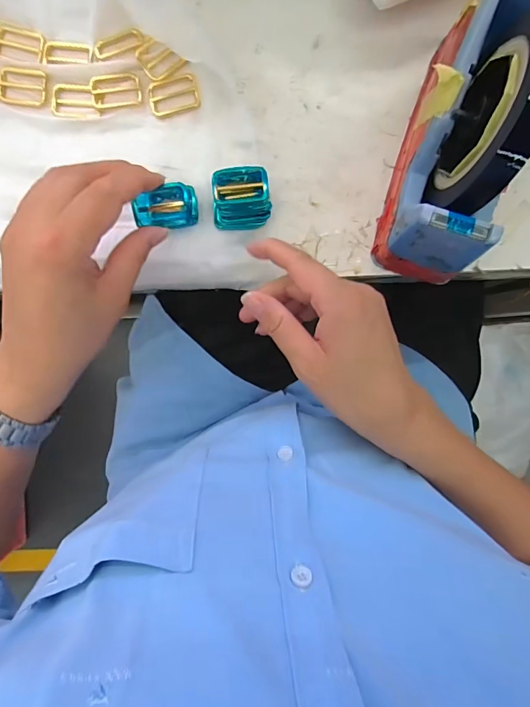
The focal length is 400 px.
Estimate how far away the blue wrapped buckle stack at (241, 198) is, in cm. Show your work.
Edges: (242, 166), (242, 231)
Actual size ~ 5.5 cm
Apparent size = 231 - 166 = 65 px
Depth = focal length * actual size / apparent size = 400 * 5.5 / 65 = 33.8 cm
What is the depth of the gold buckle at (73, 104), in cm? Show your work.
Edges: (51, 109), (98, 109)
Actual size ~ 4.2 cm
Apparent size = 98 - 51 = 47 px
Depth = focal length * actual size / apparent size = 400 * 4.2 / 47 = 35.7 cm
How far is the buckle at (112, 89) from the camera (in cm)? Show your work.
Edges: (90, 90), (141, 90)
Actual size ~ 4.6 cm
Apparent size = 141 - 90 = 51 px
Depth = focal length * actual size / apparent size = 400 * 4.6 / 51 = 36.1 cm
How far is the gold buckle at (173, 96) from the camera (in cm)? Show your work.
Edges: (149, 103), (198, 89)
Actual size ~ 4.6 cm
Apparent size = sqrt((198 - 149)**2 + (103 - 89)**2) = 51 px
Depth = focal length * actual size / apparent size = 400 * 4.6 / 51 = 36.1 cm
